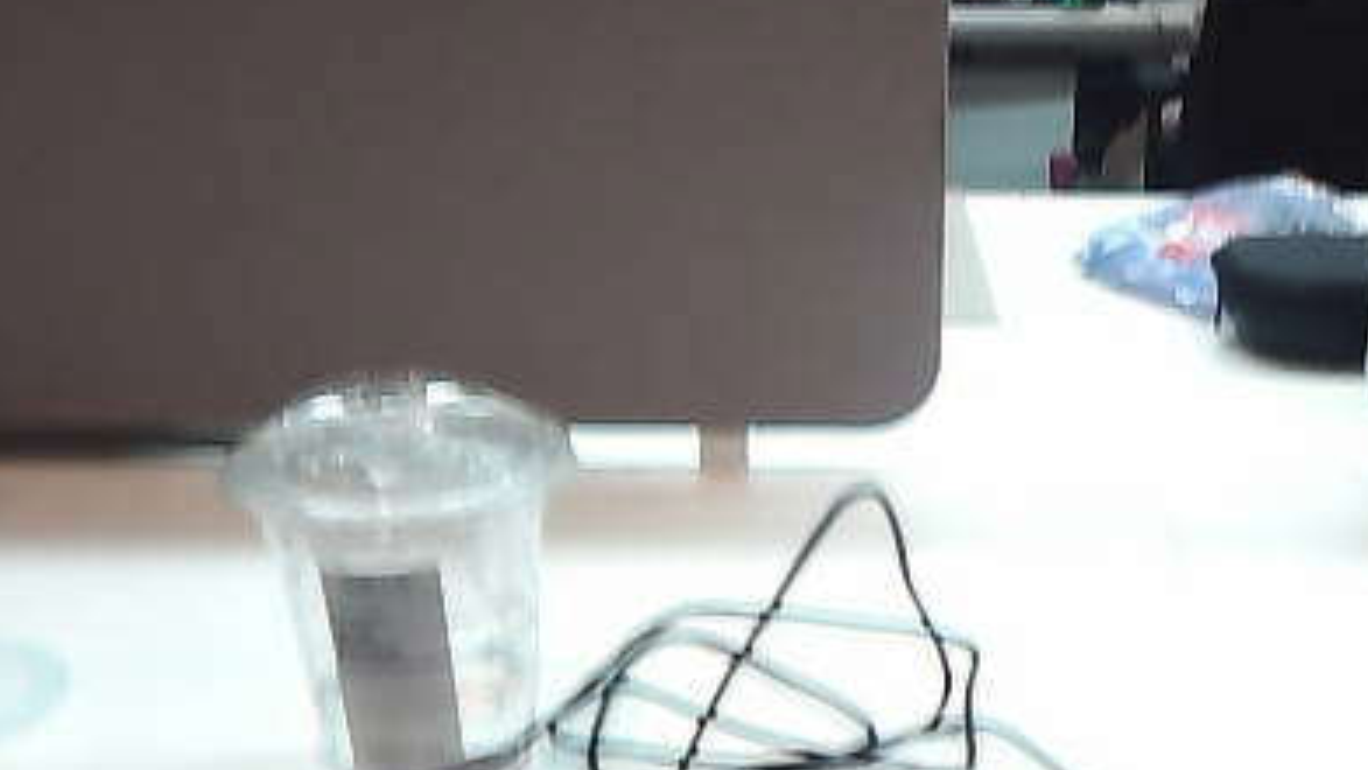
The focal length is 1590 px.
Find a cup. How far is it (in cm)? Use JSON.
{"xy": [393, 491], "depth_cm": 42.8}
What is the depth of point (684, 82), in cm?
68.3
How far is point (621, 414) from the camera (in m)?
0.747
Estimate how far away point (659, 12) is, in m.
0.671
